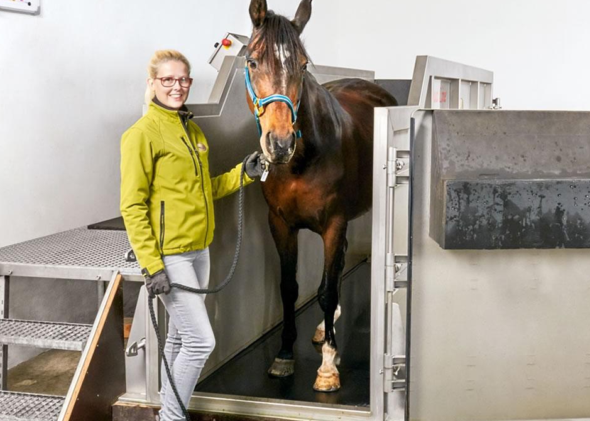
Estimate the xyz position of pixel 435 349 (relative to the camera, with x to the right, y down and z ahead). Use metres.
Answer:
(0.51, 0.50, 2.76)

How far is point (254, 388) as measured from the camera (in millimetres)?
3368

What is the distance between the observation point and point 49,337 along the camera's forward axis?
3105mm

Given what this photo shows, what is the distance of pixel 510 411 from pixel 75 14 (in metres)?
3.09

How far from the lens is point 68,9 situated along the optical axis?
13.8 ft

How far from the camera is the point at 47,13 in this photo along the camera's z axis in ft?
13.2

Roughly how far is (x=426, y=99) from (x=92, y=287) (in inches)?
86.4

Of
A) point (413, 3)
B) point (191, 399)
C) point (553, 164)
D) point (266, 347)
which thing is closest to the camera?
point (553, 164)

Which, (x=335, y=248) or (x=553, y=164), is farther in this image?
(x=335, y=248)

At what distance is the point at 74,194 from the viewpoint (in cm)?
429

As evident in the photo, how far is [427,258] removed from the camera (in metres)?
2.72

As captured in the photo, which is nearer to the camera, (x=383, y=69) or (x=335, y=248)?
(x=335, y=248)

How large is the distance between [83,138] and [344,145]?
67.9 inches

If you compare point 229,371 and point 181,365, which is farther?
point 229,371

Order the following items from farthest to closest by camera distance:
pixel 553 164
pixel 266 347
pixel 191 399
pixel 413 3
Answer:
pixel 413 3, pixel 266 347, pixel 191 399, pixel 553 164

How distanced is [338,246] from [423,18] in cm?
658

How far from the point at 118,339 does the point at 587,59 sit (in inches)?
287

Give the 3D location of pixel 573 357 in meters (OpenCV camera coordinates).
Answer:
(1.01, 0.54, 2.78)

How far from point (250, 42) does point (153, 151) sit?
0.56 m

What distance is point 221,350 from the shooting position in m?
3.66

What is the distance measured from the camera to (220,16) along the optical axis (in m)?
6.45

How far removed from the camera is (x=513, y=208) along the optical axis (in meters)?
2.53

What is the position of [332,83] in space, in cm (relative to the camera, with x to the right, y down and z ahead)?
(21, -71, 426)
